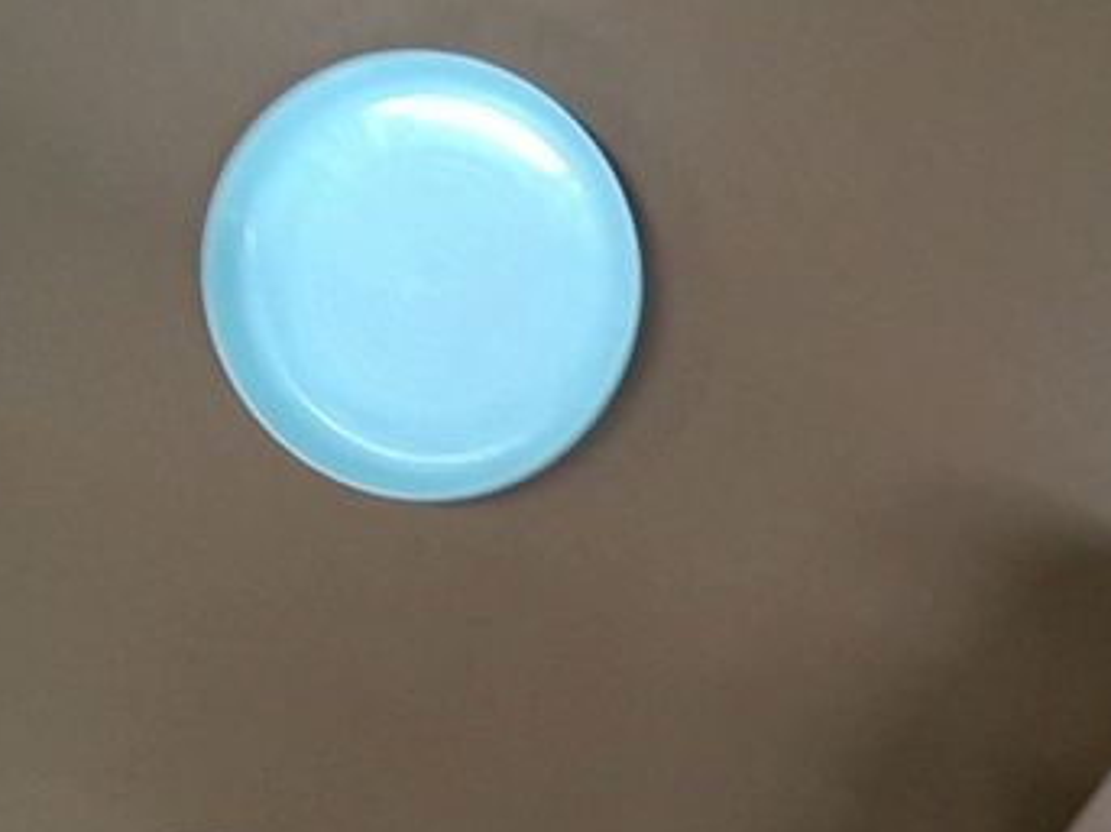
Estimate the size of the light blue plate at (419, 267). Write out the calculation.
Real size: about 18.6 cm
Edge pixels: (421, 53), (421, 500)
Size in pixels = 500 - 53 = 447 px
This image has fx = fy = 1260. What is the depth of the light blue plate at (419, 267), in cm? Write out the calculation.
Distance = focal length * real size / size in pixels = 1260 * 18.6 / 447 = 52.4 cm
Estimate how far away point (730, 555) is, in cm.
54.7
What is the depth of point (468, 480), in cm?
53.6
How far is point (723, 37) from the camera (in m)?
0.519
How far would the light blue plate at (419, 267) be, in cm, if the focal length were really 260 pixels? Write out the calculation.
Distance = focal length * real size / size in pixels = 260 * 18.6 / 447 = 10.8 cm
